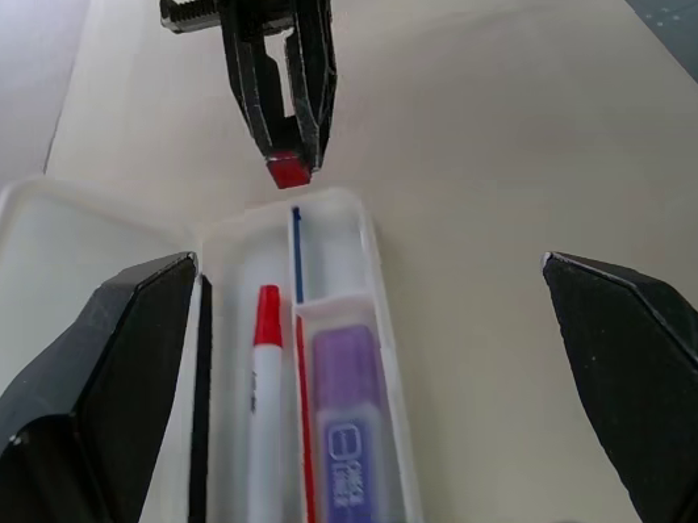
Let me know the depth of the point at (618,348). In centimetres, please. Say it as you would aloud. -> Eight centimetres.
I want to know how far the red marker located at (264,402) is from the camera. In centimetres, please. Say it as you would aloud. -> Twenty-one centimetres.
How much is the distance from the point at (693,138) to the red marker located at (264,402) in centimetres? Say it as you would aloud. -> Twenty-three centimetres.
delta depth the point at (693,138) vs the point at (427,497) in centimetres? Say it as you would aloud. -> Five centimetres.
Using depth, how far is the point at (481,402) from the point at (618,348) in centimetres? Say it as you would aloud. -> Thirteen centimetres.
